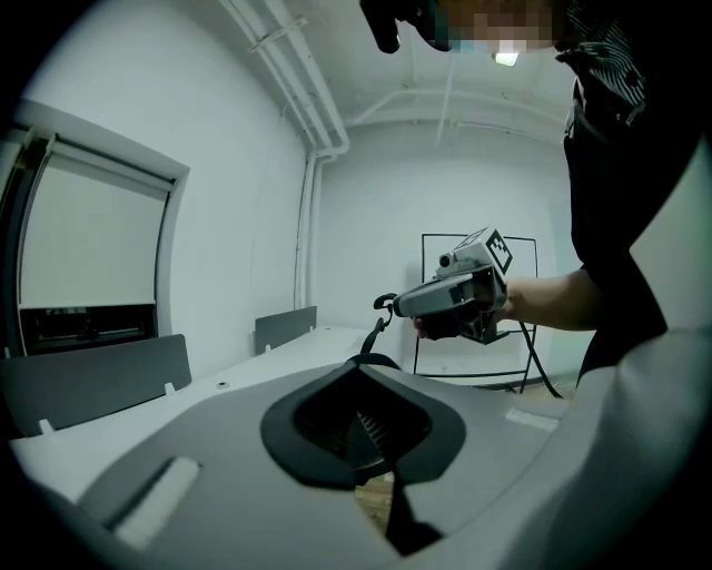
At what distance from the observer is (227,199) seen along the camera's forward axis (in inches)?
31.94

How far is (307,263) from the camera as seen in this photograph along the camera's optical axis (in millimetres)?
1783

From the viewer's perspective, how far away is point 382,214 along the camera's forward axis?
71.54 inches

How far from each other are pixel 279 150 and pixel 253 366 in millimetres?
1720

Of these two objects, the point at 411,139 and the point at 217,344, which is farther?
the point at 411,139

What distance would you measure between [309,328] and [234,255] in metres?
1.013

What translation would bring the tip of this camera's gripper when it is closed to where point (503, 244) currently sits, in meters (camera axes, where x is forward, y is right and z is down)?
(0.086, 0.208, -0.108)

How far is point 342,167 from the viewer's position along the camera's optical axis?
192.3 centimetres

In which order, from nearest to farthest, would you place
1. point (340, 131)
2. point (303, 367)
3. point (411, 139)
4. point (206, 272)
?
point (206, 272) < point (303, 367) < point (340, 131) < point (411, 139)

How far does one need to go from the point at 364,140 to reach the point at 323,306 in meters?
2.269

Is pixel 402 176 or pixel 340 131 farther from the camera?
pixel 402 176

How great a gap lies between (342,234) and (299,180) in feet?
2.462

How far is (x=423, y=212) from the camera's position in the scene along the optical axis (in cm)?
173.9

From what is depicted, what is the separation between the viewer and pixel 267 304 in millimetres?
1210

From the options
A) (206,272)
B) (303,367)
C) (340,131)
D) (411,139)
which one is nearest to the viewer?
(206,272)

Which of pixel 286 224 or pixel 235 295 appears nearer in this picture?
pixel 235 295

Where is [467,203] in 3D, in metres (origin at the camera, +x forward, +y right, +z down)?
(1.642, 1.308, -0.916)

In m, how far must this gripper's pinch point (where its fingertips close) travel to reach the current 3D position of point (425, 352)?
1.885

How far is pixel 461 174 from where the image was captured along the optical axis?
5.442ft

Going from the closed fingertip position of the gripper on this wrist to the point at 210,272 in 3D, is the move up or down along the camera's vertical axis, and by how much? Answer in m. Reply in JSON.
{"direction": "up", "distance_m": 0.105}

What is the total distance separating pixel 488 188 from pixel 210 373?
10.072 feet

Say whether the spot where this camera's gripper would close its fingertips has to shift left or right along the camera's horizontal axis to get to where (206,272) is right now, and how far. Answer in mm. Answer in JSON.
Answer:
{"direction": "left", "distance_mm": 805}

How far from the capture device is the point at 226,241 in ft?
2.761

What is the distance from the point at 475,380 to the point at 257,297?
2.414m

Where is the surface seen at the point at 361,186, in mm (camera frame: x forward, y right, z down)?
(1867, 65, -1150)

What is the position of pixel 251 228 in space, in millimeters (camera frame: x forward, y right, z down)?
(1038, -724, -370)

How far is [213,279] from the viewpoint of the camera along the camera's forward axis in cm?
76.4
